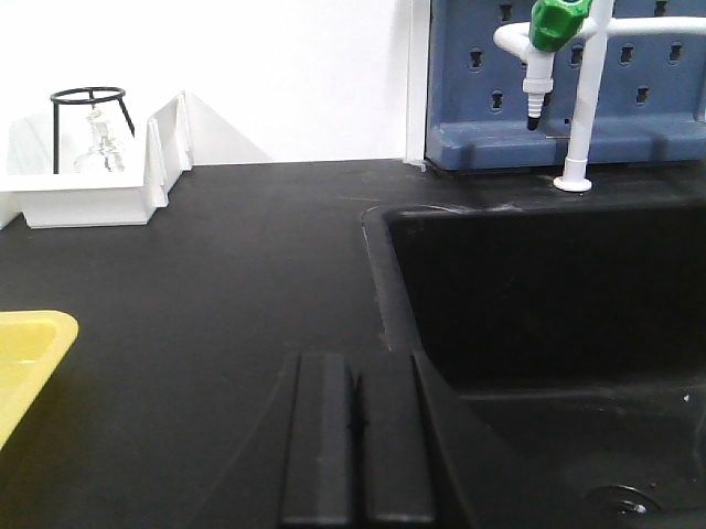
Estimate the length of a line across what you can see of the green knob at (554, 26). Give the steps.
True size ≈ 3.9 cm
Edge pixels: (530, 26), (581, 26)
Size in the image = 581 − 530 = 51 px
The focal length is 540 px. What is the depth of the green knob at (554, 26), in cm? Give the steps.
Distance = focal length × true size / size in the image = 540 × 3.9 / 51 = 41.3 cm
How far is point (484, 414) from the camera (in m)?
0.700
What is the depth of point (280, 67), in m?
0.765
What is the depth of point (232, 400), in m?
0.366
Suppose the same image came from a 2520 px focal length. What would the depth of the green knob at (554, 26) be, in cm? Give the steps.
Distance = focal length × true size / size in the image = 2520 × 3.9 / 51 = 192.7 cm
